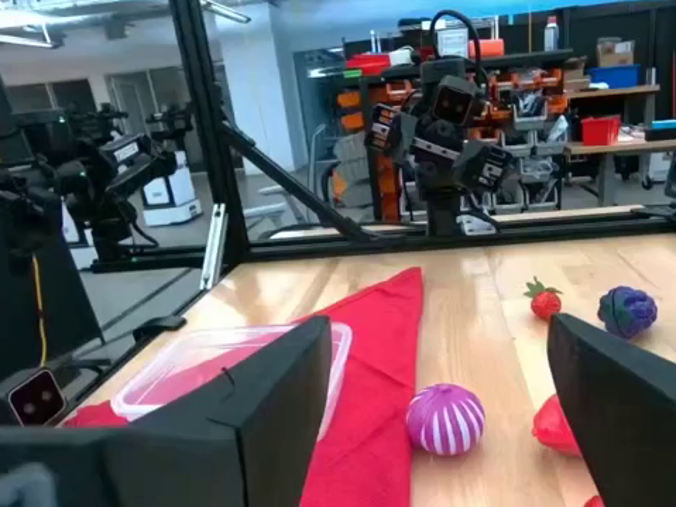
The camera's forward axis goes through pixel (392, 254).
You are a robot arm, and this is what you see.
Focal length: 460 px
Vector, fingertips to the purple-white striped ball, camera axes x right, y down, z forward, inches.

(1.0, 3.6, 8.0)

